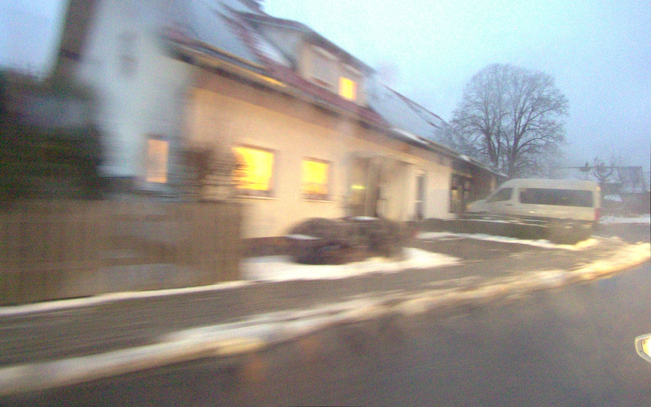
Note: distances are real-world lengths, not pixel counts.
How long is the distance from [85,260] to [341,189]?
24.4 ft

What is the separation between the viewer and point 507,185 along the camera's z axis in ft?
56.6

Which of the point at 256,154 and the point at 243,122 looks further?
the point at 256,154

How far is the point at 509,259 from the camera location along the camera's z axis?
8.20m

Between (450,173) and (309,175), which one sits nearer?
(309,175)

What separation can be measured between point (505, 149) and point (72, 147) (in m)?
48.1

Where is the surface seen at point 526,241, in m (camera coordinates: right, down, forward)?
(6.98, 1.19, 11.76)

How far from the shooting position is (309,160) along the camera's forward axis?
9.66 meters

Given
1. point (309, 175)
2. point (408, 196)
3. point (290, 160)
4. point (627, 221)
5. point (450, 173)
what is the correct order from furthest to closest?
point (627, 221), point (450, 173), point (408, 196), point (309, 175), point (290, 160)

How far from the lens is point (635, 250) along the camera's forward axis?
34.9ft

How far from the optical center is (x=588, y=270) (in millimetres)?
7845

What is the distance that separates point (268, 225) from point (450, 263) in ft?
14.8

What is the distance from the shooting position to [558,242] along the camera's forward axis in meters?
11.2

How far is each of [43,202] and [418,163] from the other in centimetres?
1361

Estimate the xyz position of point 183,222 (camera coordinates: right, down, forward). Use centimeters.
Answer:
(-215, 24, 498)

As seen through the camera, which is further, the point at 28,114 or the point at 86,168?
the point at 86,168

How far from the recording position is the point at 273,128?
8.47 meters

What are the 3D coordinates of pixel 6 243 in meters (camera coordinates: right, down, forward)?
(-3.77, 0.42, 3.92)

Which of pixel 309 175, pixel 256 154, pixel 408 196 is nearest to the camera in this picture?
pixel 256 154

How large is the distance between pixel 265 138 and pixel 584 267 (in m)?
8.22

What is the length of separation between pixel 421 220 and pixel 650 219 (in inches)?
1089

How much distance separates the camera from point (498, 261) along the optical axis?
8068 mm

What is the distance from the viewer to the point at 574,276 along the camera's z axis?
734 centimetres
